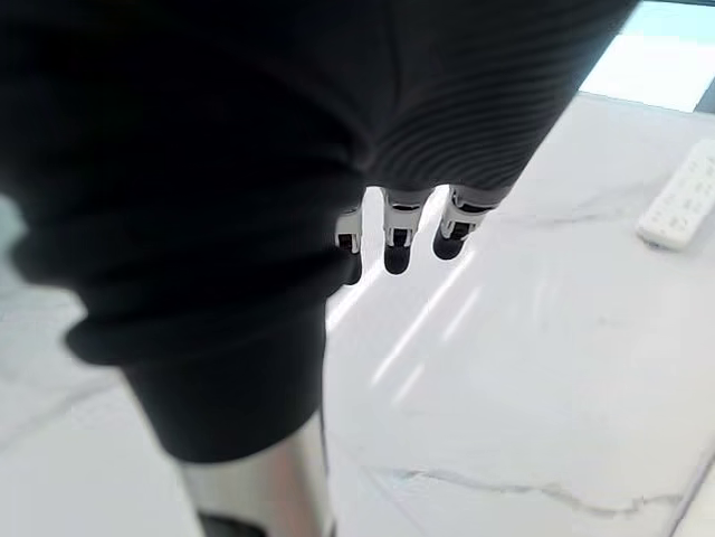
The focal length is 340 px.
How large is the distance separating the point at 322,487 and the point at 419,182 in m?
0.107

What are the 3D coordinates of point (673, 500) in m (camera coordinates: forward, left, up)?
(0.360, -0.357, -0.241)

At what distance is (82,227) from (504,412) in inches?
20.26

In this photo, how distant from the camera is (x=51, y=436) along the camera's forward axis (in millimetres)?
559

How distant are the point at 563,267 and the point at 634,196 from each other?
170 millimetres

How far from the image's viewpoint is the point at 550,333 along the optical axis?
1.590ft

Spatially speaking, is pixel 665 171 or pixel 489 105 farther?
pixel 665 171

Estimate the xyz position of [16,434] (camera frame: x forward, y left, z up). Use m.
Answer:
(0.576, 0.579, -0.267)

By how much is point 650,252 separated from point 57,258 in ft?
2.173

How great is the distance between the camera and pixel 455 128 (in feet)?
0.210

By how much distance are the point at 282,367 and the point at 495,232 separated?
0.577 meters

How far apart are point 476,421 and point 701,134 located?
1.979ft

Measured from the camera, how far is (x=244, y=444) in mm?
66

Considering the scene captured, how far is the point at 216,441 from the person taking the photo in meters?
0.066

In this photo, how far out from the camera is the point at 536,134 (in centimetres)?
7.0

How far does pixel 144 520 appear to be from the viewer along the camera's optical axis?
472 millimetres

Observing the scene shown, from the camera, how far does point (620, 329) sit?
0.464 meters

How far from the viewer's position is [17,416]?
592 millimetres

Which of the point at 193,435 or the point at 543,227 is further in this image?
the point at 543,227

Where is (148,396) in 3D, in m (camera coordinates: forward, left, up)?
(0.061, 0.036, -0.021)

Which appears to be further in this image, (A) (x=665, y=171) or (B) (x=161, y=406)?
(A) (x=665, y=171)
